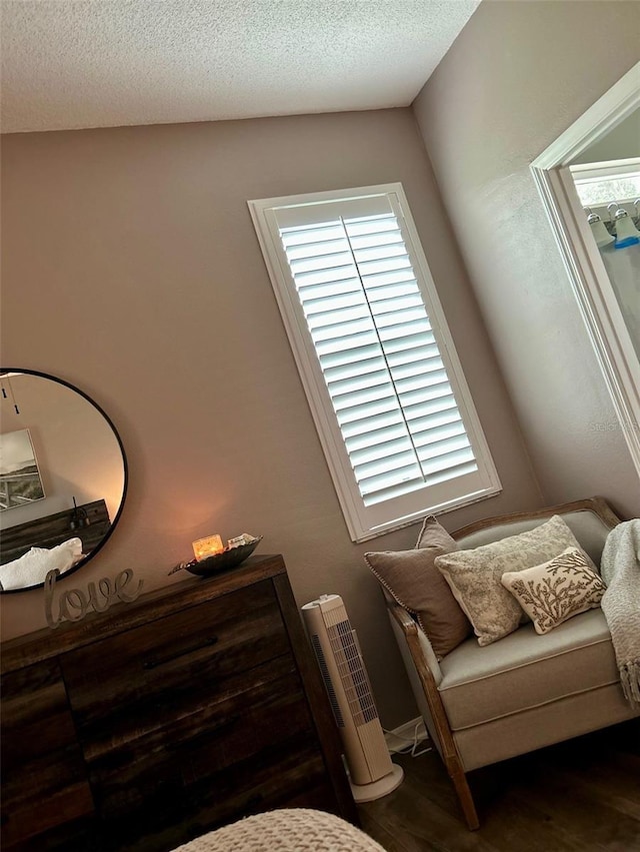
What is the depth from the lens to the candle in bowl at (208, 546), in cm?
272.7
